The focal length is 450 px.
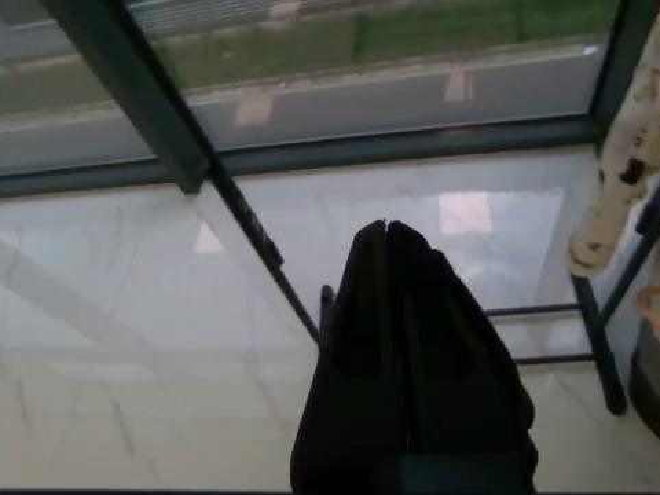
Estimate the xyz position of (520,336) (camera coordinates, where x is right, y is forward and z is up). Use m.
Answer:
(0.505, 1.162, -0.236)

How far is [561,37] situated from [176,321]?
1429mm

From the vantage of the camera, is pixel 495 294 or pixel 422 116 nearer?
pixel 495 294

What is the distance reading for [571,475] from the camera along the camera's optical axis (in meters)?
0.970

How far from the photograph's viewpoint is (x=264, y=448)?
1.151 metres

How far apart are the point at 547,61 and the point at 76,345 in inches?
67.41

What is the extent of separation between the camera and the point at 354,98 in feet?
4.876

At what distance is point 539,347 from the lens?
1.135 m

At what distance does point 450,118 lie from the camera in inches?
59.93

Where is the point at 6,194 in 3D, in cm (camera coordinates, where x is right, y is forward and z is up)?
(-136.2, 191.9, 22.3)

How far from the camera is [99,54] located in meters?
1.260

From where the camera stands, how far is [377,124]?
157.2 cm

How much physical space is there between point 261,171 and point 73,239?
75.9cm

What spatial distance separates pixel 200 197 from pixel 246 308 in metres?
0.539

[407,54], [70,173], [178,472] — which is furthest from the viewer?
[70,173]

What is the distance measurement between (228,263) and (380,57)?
0.814 metres

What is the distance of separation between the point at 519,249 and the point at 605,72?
23.31 inches

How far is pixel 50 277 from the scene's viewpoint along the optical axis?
163.4cm

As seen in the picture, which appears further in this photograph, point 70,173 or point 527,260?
point 70,173

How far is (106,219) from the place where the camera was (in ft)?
5.713

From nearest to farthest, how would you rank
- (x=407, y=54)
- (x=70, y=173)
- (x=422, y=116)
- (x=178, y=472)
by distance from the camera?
1. (x=178, y=472)
2. (x=407, y=54)
3. (x=422, y=116)
4. (x=70, y=173)

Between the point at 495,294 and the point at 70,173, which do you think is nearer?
the point at 495,294

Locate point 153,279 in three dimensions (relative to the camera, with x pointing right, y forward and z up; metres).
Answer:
(-0.595, 1.529, -0.111)
